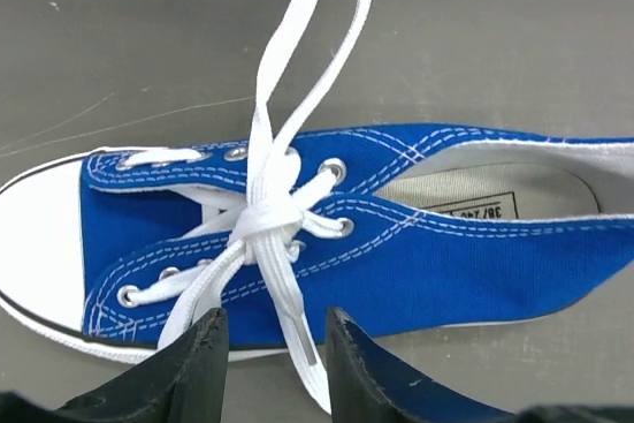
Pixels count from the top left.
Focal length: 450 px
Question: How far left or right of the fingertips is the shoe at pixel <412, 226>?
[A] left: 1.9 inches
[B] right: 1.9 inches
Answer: [B] right: 1.9 inches

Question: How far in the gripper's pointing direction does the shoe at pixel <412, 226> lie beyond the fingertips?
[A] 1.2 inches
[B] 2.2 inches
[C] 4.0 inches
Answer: [A] 1.2 inches

